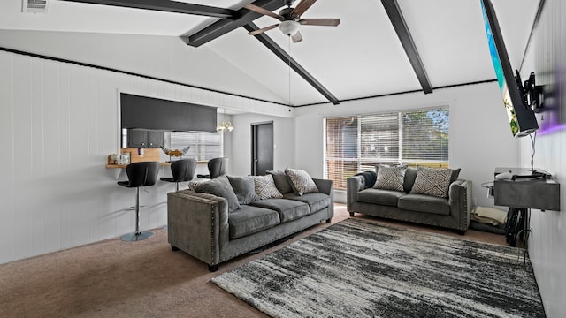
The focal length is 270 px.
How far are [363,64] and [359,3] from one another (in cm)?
133

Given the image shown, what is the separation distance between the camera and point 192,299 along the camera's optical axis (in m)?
2.17

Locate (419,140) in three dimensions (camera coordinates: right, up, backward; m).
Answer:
(2.59, 0.36, -5.20)

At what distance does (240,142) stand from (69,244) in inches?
209

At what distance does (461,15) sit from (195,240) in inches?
152

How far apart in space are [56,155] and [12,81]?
88 centimetres

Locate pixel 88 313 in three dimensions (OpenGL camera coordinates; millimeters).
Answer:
(-1416, -1125, -1999)

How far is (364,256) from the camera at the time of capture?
2977mm

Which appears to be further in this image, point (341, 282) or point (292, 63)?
point (292, 63)

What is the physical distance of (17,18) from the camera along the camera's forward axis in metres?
2.39

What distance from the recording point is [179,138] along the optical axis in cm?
682

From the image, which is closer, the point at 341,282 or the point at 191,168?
the point at 341,282

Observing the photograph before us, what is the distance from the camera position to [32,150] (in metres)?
3.10

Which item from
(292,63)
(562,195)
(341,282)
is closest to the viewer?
(562,195)

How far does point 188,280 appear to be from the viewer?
2498mm

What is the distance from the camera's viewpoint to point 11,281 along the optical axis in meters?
2.51

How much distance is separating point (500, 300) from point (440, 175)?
248cm

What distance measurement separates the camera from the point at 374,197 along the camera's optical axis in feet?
14.8

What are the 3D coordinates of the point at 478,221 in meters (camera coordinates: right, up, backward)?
(2.84, -0.90, -3.97)

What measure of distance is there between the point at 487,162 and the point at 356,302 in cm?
376

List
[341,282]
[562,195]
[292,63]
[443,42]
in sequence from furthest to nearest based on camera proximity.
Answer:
[292,63], [443,42], [341,282], [562,195]

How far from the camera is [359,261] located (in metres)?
2.86

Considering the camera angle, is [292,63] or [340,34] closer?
[340,34]
